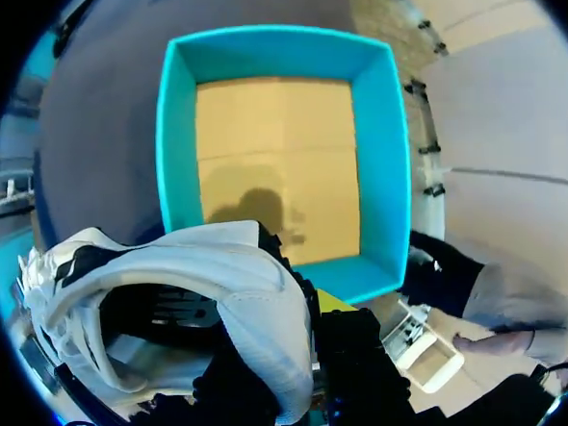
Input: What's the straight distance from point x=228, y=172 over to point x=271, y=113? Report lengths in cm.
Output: ~12.4 centimetres
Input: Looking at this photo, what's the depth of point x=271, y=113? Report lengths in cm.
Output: ~31.9 centimetres
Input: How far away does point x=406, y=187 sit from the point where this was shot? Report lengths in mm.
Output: ~231 millimetres
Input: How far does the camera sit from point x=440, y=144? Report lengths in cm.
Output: ~109.1 centimetres
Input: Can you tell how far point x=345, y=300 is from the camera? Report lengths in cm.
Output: ~24.5 centimetres
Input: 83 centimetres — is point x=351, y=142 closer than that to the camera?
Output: yes
